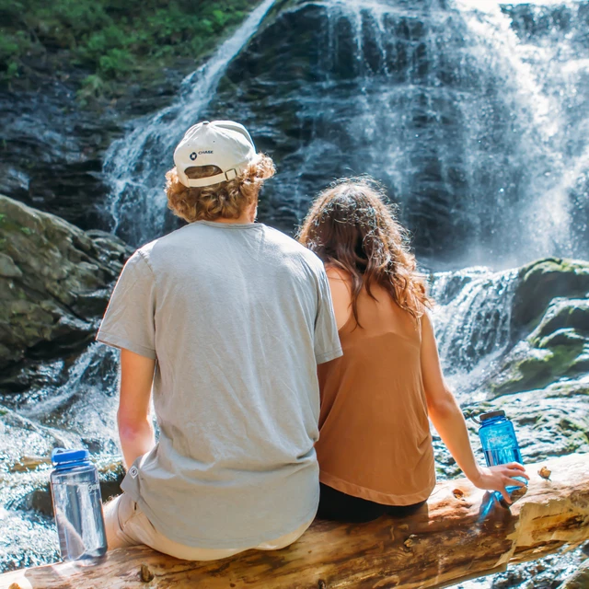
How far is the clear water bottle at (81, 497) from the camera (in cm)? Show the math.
Opposite edges: (71, 449), (83, 560)
Real size: about 34.0 cm
Size in pixels = sqrt((83 - 71)^2 + (560 - 449)^2) = 112 px
Focal length: about 690 px
Distance = focal length * real size / size in pixels = 690 * 34.0 / 112 = 209.5 cm
